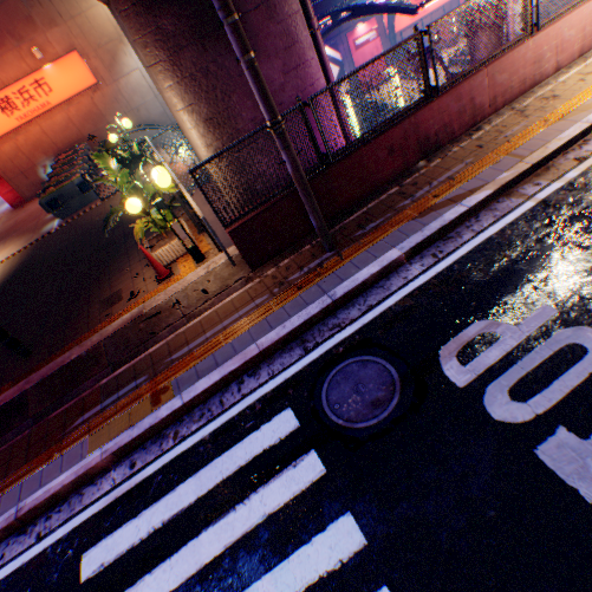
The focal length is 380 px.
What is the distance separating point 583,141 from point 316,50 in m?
5.44

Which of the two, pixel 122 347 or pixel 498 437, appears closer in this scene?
pixel 498 437

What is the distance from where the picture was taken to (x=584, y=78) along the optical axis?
763 cm

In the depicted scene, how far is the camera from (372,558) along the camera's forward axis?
355 cm

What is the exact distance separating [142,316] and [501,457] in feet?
21.2

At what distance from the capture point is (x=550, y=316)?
4.53 m

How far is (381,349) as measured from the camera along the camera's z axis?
5.20 metres

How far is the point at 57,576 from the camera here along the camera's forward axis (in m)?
4.77

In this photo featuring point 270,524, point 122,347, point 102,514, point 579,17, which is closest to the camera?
point 270,524

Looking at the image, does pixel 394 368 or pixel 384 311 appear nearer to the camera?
pixel 394 368

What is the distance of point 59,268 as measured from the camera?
1159 cm

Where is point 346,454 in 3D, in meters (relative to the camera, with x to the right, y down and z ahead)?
(0.59, 1.83, 4.35)

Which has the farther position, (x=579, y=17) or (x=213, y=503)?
(x=579, y=17)

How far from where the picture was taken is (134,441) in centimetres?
565

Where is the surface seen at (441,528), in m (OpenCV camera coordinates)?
(1.36, 2.17, 3.49)

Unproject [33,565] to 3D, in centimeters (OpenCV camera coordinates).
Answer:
(-342, 353, 501)

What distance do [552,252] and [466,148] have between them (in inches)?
132

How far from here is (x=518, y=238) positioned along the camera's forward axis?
18.4 ft

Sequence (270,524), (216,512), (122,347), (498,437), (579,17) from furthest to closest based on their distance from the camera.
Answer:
(579,17) → (122,347) → (216,512) → (270,524) → (498,437)

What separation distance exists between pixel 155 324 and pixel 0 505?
11.4 feet

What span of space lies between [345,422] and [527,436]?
6.34 feet

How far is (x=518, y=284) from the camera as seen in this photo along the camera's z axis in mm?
5039

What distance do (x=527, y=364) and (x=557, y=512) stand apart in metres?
1.52
